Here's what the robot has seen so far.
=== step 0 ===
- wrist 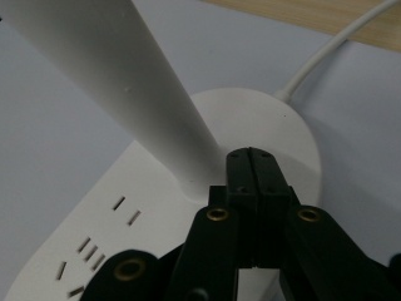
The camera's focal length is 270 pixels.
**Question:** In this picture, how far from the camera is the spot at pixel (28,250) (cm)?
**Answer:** 18.4

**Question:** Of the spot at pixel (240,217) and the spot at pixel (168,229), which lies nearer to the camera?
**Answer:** spot at pixel (240,217)

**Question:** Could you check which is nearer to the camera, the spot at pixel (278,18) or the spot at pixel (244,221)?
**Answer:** spot at pixel (244,221)

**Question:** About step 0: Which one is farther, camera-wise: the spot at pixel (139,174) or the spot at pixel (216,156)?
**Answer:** spot at pixel (139,174)

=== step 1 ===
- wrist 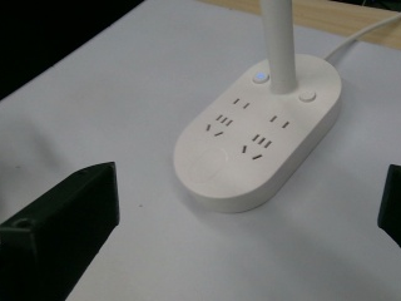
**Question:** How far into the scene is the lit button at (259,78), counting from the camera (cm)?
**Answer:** 26.3

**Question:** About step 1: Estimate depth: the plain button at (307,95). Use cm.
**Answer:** 23.2

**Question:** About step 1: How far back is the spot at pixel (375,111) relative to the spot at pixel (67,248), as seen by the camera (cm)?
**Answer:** 16.9

